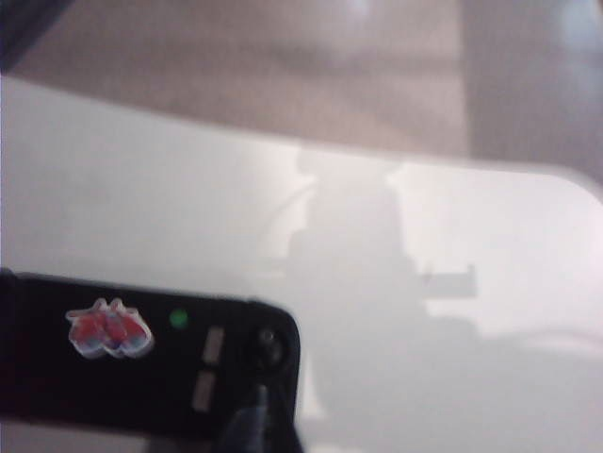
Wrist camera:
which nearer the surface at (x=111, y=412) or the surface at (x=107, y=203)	the surface at (x=111, y=412)
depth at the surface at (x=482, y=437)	0.262 meters
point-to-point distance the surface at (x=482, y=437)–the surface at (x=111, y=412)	0.215 meters
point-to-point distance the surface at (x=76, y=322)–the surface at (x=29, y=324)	0.025 meters
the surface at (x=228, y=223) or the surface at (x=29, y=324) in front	the surface at (x=29, y=324)
